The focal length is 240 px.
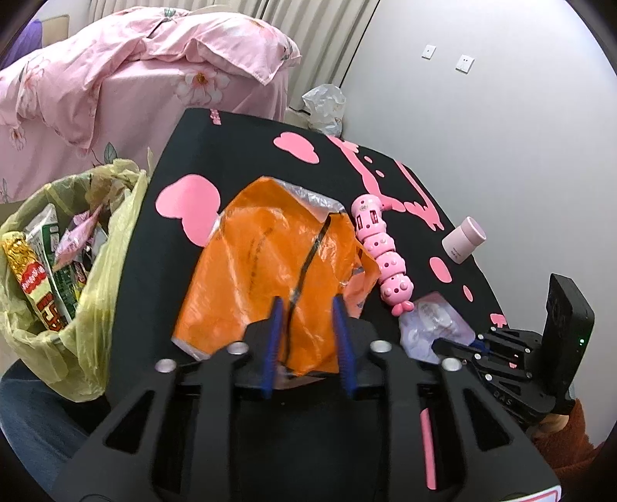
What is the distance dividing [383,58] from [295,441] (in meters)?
1.883

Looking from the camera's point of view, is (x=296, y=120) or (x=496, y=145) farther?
(x=296, y=120)

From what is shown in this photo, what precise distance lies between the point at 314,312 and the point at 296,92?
7.347 feet

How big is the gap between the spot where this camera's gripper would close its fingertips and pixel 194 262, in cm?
8.8

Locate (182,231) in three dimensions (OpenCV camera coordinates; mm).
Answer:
(-96, -12, 168)

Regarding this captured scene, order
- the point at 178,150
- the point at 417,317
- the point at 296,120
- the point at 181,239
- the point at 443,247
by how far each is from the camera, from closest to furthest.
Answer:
the point at 181,239, the point at 417,317, the point at 178,150, the point at 443,247, the point at 296,120

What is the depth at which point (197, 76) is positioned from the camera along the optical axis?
31.3 centimetres

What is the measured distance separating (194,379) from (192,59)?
0.491m

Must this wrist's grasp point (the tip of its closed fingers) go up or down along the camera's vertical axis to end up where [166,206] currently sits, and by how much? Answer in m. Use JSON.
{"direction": "up", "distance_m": 0.070}

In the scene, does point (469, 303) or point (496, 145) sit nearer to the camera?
point (469, 303)

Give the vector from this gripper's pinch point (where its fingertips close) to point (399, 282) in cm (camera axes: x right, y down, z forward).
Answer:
(8.5, -0.3, 7.0)

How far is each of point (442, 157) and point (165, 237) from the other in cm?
104.8

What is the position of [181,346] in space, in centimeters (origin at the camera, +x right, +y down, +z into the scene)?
(-7.1, 5.6, 11.3)

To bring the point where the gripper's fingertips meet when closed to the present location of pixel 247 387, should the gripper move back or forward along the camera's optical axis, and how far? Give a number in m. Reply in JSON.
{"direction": "back", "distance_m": 0.069}

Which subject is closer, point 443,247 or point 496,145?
point 443,247

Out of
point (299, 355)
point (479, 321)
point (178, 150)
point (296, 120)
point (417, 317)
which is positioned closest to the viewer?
point (299, 355)

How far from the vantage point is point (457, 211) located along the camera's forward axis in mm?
780

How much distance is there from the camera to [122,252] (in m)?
0.141

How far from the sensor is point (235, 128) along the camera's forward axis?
311mm

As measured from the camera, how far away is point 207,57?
290 mm

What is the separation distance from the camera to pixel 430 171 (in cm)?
91.7

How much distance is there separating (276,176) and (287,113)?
191.6 centimetres

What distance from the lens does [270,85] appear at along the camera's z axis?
1.224 feet

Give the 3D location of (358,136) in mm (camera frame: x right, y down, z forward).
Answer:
(376, -781, 1520)

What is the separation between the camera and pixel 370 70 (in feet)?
4.507

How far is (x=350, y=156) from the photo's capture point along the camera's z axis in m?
0.411

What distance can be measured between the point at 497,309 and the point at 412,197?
272 mm
